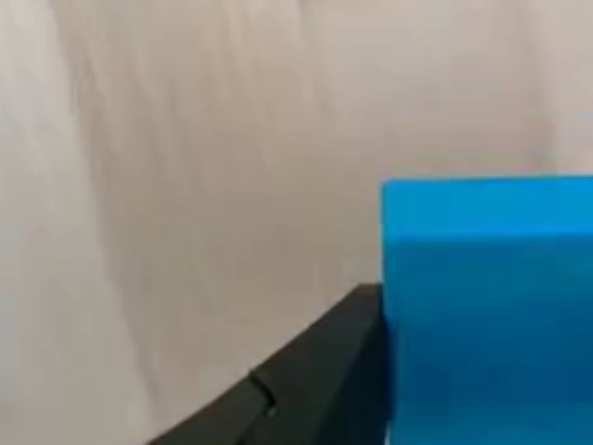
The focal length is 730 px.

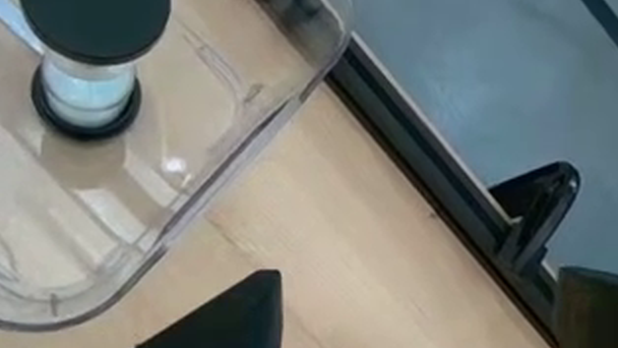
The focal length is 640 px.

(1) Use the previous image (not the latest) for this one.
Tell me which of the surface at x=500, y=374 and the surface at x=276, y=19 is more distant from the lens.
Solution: The surface at x=276, y=19
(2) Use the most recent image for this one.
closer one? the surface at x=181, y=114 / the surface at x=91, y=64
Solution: The surface at x=91, y=64
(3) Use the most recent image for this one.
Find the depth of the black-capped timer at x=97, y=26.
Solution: 0.216m
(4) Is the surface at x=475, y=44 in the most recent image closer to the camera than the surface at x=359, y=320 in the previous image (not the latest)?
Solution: No
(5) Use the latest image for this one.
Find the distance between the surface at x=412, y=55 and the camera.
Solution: 1.431m
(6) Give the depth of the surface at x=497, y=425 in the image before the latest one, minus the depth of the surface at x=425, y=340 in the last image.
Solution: -0.240m
